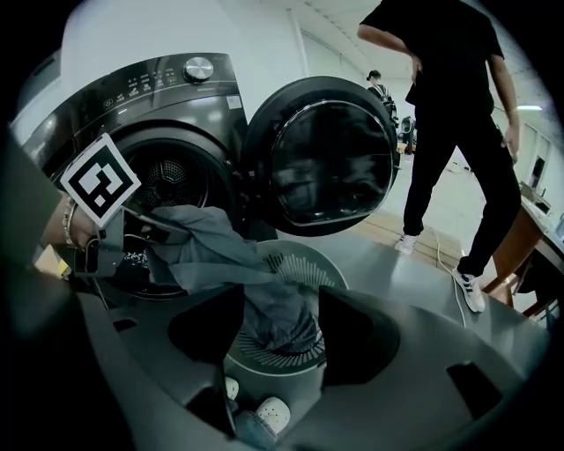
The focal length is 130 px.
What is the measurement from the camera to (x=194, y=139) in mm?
245

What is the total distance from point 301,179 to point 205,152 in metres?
0.242

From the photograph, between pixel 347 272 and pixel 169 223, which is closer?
pixel 169 223

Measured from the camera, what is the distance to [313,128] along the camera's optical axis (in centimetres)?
24.3

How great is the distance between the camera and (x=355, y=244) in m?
0.686

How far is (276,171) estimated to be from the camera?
0.286 m

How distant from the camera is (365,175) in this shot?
1.000 ft

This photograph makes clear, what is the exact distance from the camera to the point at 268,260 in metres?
0.462

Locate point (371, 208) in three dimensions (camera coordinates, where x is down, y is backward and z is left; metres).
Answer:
(-0.043, -0.343, -0.263)

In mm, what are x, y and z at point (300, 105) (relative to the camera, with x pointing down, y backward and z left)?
(-243, -220, -41)

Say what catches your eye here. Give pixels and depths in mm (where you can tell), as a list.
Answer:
- basket (307, 263): 413 mm
- cloth (203, 243)

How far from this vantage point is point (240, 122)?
0.961ft

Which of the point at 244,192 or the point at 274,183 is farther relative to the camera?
the point at 244,192

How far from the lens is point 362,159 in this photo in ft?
0.931

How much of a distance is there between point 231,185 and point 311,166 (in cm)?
22.3

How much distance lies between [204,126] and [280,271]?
1.724ft

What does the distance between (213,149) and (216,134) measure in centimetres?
3.8

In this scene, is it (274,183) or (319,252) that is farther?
(319,252)
